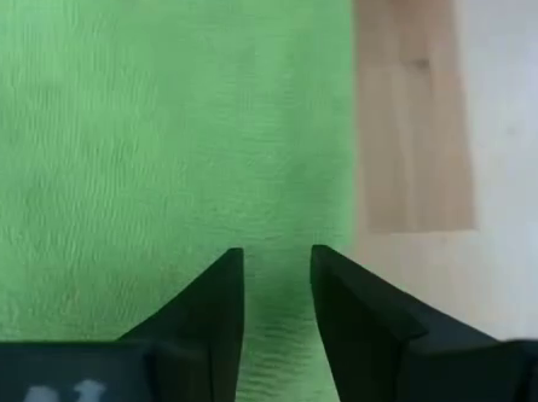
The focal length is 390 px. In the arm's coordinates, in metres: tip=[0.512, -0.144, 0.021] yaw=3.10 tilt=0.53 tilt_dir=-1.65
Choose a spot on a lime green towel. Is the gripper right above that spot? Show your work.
Lime green towel: pixel (99, 123)
Going straight down, the gripper lands at: (268, 264)
Offset right in the picture ~ -0.059 m
Offset up in the picture ~ 0.049 m
Picture right, in the arm's axes = (cos(yaw), sin(yaw)) = (cos(3.10), sin(3.10)) = (-0.999, 0.042)
Picture up, in the arm's axes = (-sin(yaw), cos(yaw)) = (-0.042, -0.999)
Move = offset right * picture right + offset up * picture up = -0.059 * (-0.999, 0.042) + 0.049 * (-0.042, -0.999) = (0.057, -0.051) m
New position = tip + move = (0.512, -0.144) + (0.057, -0.051) = (0.569, -0.195) m
Length of the move = sqrt(0.057**2 + (-0.051)**2) = 0.076 m
Lined up (within 0.02 m)? 0.076 >= 0.02, so no
